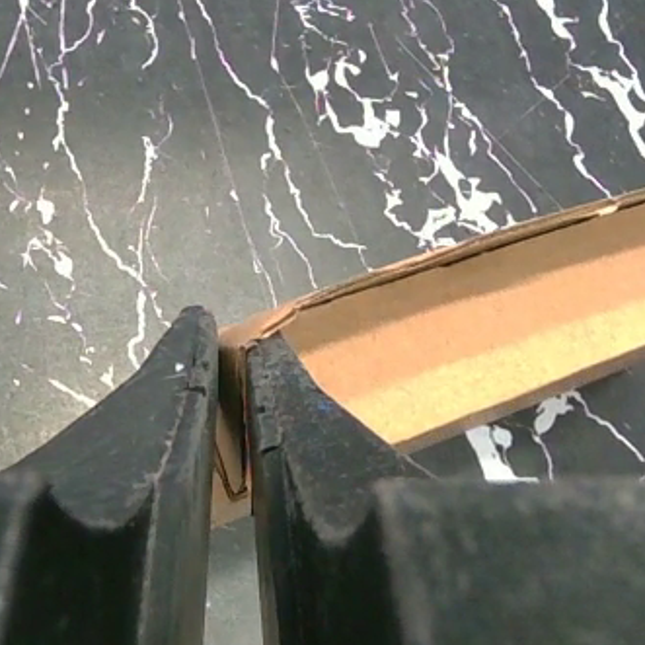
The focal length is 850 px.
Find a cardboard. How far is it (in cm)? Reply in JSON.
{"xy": [492, 322], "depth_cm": 17.3}
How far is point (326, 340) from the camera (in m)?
0.159
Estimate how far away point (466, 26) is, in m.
0.376
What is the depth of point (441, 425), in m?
0.162
